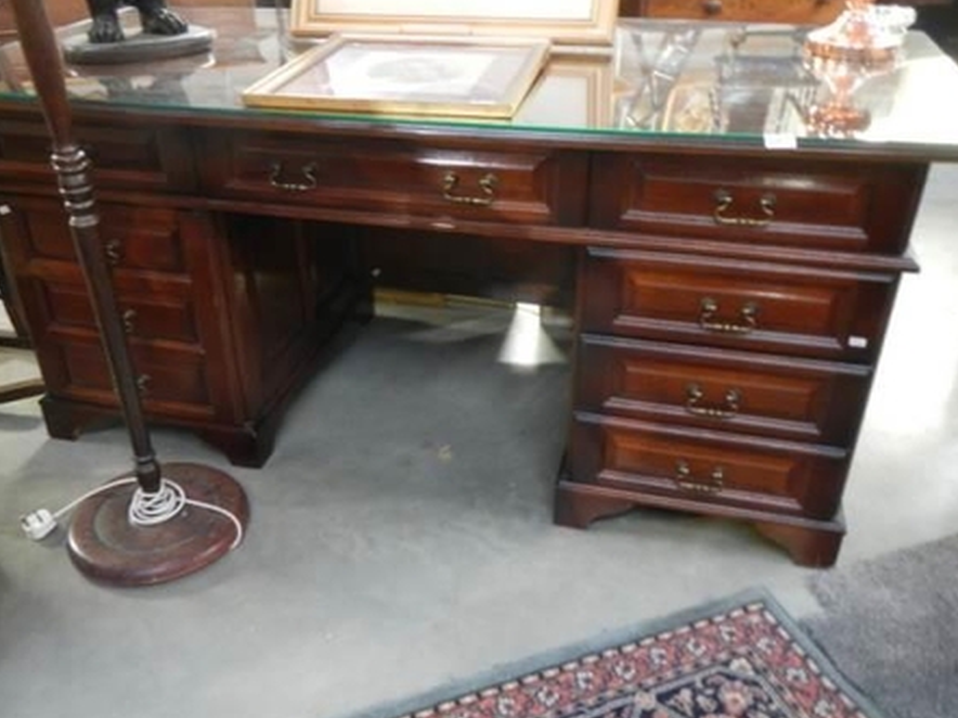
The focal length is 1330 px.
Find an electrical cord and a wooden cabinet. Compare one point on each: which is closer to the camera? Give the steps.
Electrical cord: at (137, 508), depth ≈ 228.7 cm
Wooden cabinet: at (508, 209), depth ≈ 200.7 cm
Depths: 200.7 < 228.7
Closer to the camera: wooden cabinet
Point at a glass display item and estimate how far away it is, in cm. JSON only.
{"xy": [863, 18], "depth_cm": 211.7}
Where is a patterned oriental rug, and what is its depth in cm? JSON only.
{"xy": [636, 714], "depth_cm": 197.1}
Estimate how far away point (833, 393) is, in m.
2.029
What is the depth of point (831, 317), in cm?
197.7
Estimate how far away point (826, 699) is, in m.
1.982
